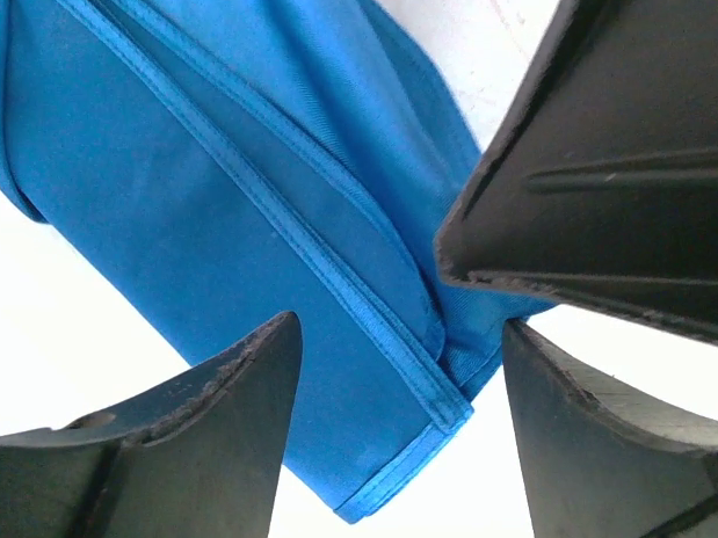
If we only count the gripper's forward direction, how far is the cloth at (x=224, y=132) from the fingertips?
About 93 mm

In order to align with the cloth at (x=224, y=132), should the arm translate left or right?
Left

